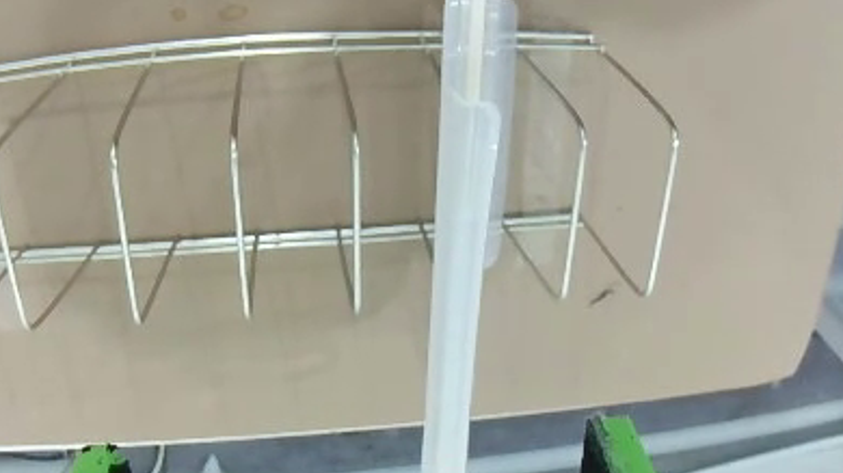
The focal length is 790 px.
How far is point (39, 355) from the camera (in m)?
0.373
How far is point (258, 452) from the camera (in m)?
1.641
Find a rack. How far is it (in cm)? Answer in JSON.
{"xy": [245, 188], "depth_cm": 34.3}
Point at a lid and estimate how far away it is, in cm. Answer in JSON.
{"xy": [465, 197], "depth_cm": 19.1}
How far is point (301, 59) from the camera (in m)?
0.319
